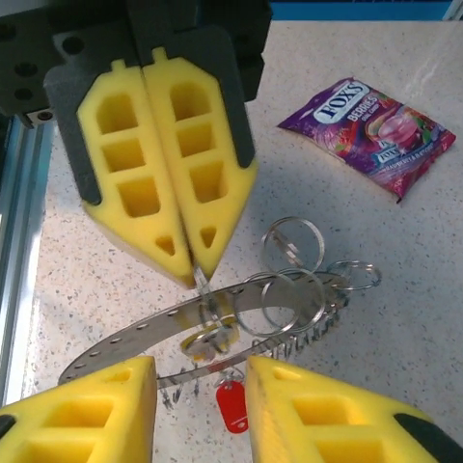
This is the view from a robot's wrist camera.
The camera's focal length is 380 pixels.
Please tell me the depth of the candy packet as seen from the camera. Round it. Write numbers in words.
Forty-two centimetres
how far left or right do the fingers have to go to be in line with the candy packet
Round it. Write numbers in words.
Twenty centimetres to the right
